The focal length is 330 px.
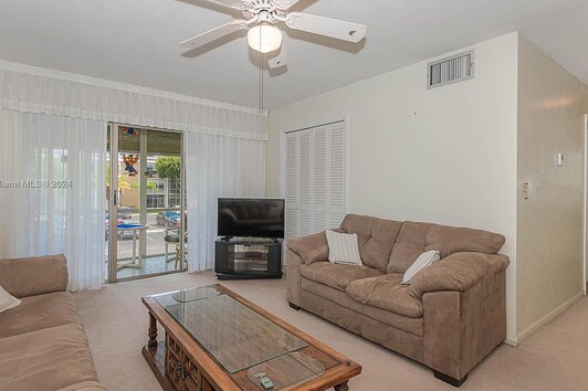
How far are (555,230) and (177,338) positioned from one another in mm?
3620

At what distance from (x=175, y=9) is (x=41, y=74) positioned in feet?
7.45

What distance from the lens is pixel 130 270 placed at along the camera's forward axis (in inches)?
186

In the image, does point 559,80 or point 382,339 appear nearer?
point 382,339

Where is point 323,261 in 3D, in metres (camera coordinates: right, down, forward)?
(0.30, 0.69, 3.50)

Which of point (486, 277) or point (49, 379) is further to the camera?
point (486, 277)

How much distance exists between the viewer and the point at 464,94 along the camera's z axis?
3.10m

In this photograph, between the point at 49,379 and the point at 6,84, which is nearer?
the point at 49,379

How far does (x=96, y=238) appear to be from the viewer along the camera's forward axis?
3.99 m

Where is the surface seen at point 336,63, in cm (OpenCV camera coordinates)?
(45, -141, 348)

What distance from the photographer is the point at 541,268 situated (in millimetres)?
3138

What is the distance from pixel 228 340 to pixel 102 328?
5.76ft

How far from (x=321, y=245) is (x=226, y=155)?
2.41 meters

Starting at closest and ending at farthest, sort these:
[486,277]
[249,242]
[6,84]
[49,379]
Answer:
[49,379], [486,277], [6,84], [249,242]

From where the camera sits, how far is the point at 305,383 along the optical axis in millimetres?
1529

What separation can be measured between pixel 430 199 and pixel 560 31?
1.74 m

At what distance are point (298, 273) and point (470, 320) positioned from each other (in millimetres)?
1622

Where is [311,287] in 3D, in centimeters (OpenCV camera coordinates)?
(17, 91, 330)

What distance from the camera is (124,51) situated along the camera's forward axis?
311cm

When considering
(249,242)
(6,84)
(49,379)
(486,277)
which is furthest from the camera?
(249,242)

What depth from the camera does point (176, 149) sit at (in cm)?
496

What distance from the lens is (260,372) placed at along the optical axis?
160 centimetres

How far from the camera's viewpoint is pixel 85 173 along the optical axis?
3.90 m
